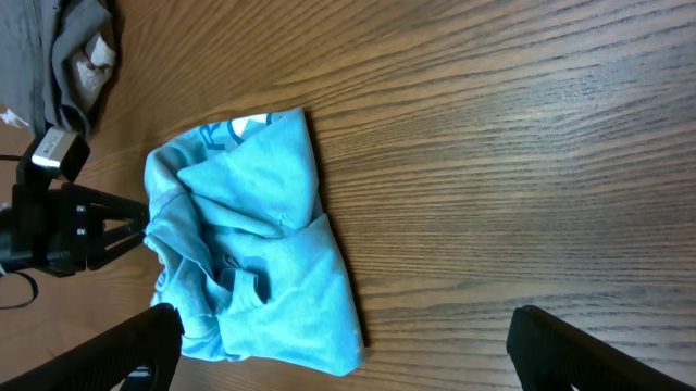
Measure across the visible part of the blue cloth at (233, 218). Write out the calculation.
Actual size ≈ 21.2 cm
Endpoints: (212, 124), (264, 356)
Size in pixels = sqrt((264 - 212)^2 + (356 - 124)^2) = 238 px
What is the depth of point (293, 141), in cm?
26.1
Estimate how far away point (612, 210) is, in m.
0.173
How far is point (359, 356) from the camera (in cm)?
26.2
